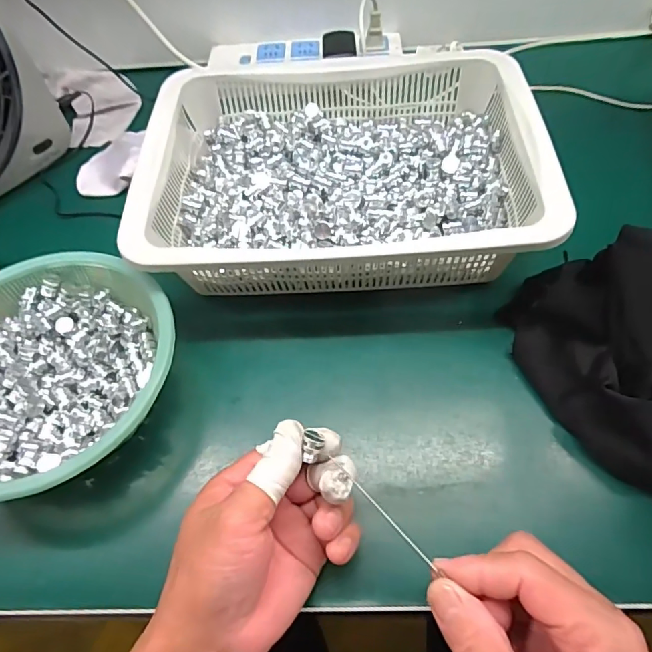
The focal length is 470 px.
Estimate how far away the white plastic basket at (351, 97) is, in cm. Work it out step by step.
Edge pixels: (116, 233), (573, 200)
Real span ≈ 41.9 cm
Span in pixels = √((573 − 116)² + (233 − 200)²) = 458 px
Distance from the camera = focal length × real span / span in pixels = 470 × 41.9 / 458 = 43.0 cm
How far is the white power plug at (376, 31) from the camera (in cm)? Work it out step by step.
Edge pixels: (373, 10), (376, 52)
Real span ≈ 4.8 cm
Span in pixels = √((376 − 373)² + (52 − 10)²) = 42 px
Distance from the camera = focal length × real span / span in pixels = 470 × 4.8 / 42 = 53.7 cm
